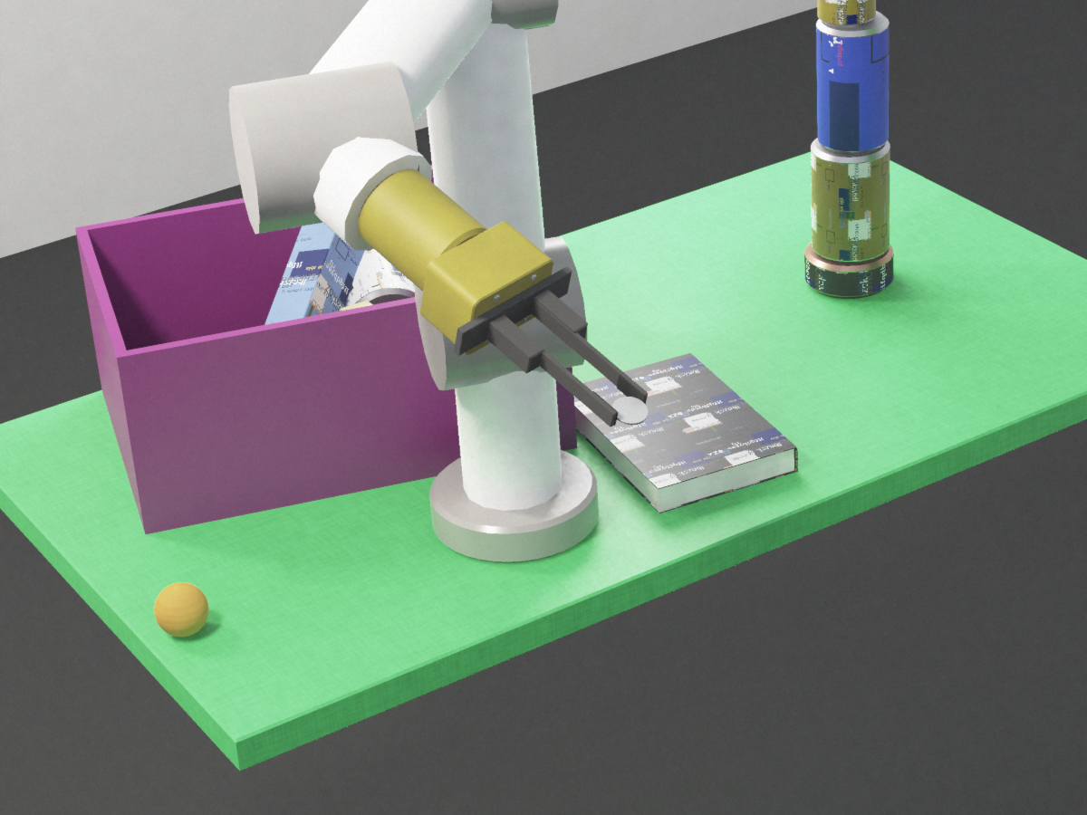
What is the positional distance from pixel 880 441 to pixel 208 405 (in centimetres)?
57.7

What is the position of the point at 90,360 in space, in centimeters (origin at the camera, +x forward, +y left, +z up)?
(434.3, 74.3, 7.6)

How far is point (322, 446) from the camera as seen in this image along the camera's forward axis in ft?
7.335

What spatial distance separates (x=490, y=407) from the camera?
6.934 ft

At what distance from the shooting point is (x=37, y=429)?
2.394 metres

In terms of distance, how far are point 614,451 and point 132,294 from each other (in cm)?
47.3

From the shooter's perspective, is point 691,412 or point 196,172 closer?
point 691,412

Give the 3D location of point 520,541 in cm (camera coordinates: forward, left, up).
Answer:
(214.0, 1.9, -10.8)

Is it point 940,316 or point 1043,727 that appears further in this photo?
point 1043,727

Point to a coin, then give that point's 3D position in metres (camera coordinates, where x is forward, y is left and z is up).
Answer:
(630, 410), at (1.744, -0.058, -0.002)

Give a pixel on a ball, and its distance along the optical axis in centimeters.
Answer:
[181, 609], 206.5 centimeters

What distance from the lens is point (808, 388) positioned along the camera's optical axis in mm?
2374

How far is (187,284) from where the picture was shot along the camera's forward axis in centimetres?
240.9

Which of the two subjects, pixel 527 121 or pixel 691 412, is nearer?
pixel 527 121

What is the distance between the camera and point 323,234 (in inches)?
90.29

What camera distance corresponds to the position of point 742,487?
223.3cm

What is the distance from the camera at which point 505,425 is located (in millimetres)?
2120

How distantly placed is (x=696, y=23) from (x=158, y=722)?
2.370 meters

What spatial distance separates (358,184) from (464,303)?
122 mm
